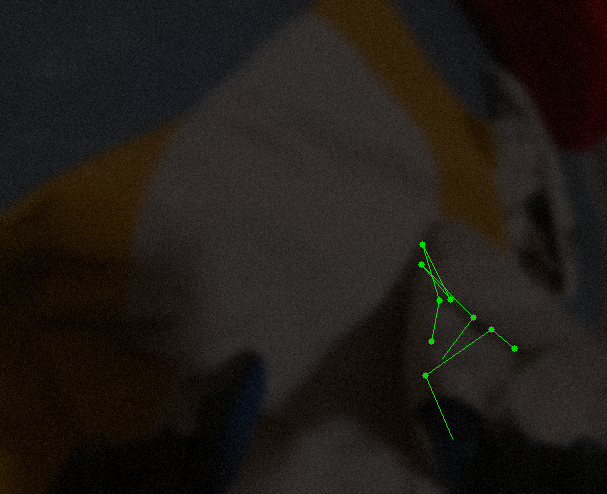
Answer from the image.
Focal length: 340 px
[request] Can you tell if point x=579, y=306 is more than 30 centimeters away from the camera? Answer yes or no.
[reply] Yes
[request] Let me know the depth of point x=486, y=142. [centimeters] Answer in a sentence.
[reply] I'd say 29.1 centimeters.
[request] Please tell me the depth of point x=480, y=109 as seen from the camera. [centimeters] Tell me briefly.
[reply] About 37.0 centimeters.
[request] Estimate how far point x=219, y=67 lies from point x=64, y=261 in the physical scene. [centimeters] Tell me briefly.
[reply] Somewhere around 12.9 centimeters.
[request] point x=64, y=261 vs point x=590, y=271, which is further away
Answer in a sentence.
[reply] That would be point x=590, y=271.
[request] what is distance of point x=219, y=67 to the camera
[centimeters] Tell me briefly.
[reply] Roughly 16.6 centimeters.
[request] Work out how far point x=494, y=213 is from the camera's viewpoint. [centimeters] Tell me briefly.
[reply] Depth: 26.3 centimeters.
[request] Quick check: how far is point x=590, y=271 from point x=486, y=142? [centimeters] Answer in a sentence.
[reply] I get 89.2 centimeters.
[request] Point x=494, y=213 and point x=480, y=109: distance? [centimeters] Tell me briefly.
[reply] 19.7 centimeters
